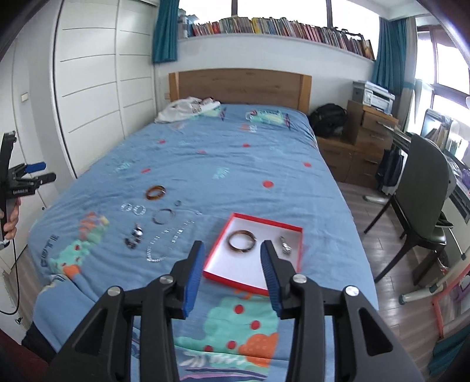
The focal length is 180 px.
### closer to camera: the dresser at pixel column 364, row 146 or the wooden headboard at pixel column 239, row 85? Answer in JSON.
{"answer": "dresser"}

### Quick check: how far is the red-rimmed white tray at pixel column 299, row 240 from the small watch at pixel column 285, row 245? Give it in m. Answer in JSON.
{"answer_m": 0.04}

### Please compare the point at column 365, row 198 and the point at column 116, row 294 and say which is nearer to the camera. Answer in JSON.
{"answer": "point at column 116, row 294"}

